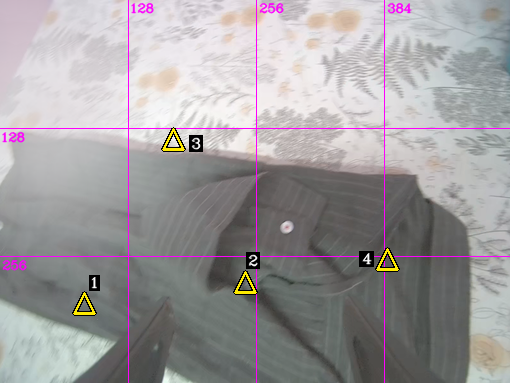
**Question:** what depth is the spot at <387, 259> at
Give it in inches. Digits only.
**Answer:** 8.8

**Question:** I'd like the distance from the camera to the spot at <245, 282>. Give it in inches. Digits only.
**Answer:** 9.1

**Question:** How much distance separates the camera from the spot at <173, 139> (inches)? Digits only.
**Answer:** 12.8

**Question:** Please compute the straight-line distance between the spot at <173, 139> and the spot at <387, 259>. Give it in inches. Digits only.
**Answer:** 12.3

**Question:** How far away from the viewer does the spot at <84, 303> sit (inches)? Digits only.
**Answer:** 11.6

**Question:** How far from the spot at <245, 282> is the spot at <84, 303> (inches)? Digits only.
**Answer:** 9.1

